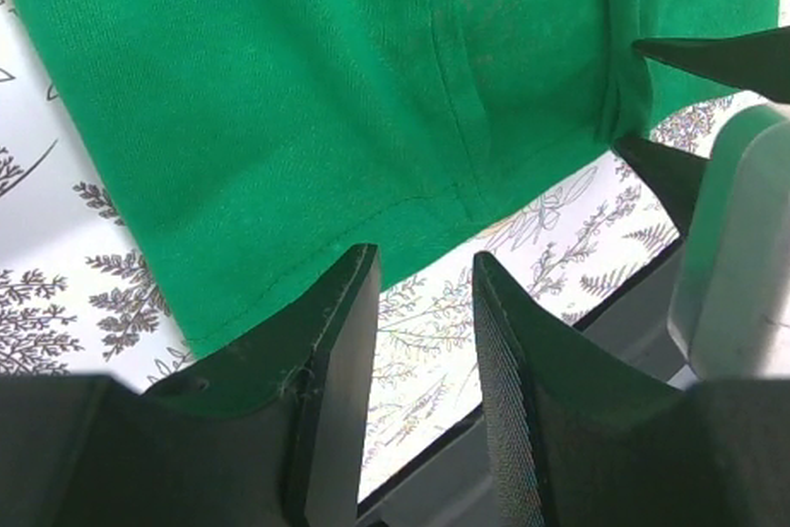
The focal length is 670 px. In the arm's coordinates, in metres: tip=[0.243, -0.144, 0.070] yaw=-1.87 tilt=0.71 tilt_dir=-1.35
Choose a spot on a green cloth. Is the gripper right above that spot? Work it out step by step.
Green cloth: pixel (334, 2)
Going straight down, the gripper lands at: (309, 166)
Offset right in the image ≈ 0.009 m
Offset up in the image ≈ 0.045 m
Image right, in the arm's axes = (cos(yaw), sin(yaw)) = (cos(-1.87), sin(-1.87)) = (-0.295, -0.956)
Image up, in the arm's axes = (-sin(yaw), cos(yaw)) = (0.956, -0.295)
Move = offset right × image right + offset up × image up = 0.009 × (-0.295, -0.956) + 0.045 × (0.956, -0.295) = (0.040, -0.022) m
New position = tip + move = (0.243, -0.144) + (0.040, -0.022) = (0.283, -0.166) m
Length of the move = √(0.040² + (-0.022)²) = 0.046 m
Lined up (within 0.02 m)? 0.046 ≥ 0.02, so no
